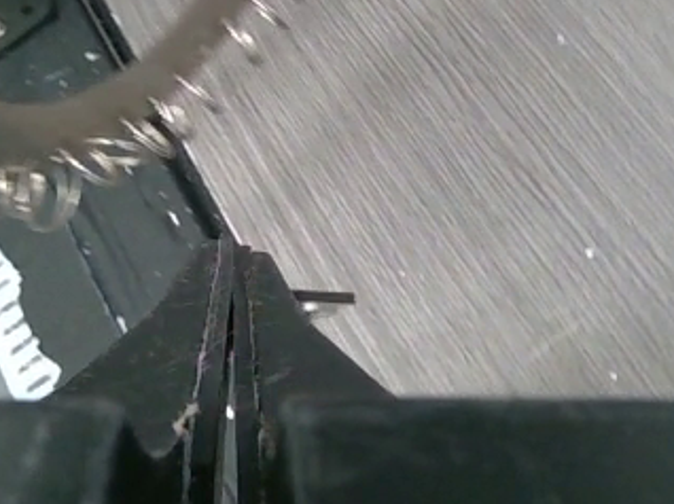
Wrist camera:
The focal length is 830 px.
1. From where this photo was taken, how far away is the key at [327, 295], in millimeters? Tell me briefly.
The key at [327, 295] sits 374mm from the camera.
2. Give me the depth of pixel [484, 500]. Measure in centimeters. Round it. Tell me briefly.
From where the picture was taken, pixel [484, 500] is about 3cm away.
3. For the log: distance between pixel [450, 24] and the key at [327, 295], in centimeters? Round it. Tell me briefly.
The distance from pixel [450, 24] to the key at [327, 295] is 14cm.
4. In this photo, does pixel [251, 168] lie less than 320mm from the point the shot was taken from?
no
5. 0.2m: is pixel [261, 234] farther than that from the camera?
yes
